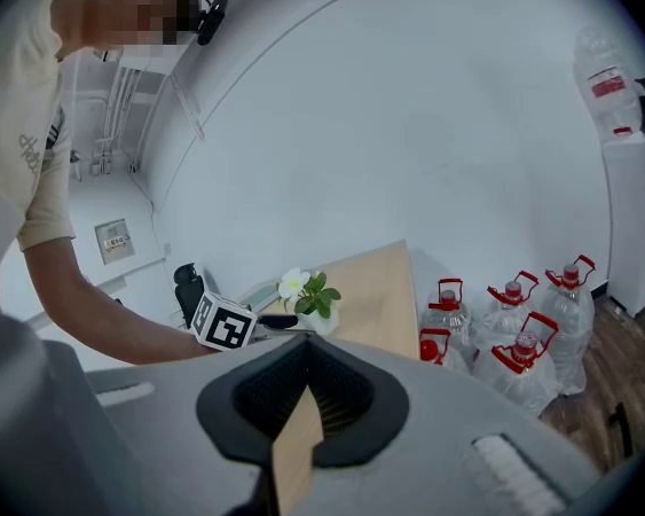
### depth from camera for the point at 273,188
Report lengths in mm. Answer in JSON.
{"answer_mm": 940}

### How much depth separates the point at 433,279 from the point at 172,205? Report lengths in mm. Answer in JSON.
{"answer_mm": 770}

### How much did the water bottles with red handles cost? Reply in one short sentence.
I can't tell their price from the photo.

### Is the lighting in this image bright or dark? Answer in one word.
Bright

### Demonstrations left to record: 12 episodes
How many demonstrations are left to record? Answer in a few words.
12 episodes

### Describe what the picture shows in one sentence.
A wide-angle view of a white-walled room shows a person reaching past a wooden surface with a white flower on it, with large clear water bottles with red handles on the floor to the right.

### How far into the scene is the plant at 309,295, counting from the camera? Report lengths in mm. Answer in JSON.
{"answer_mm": 301}

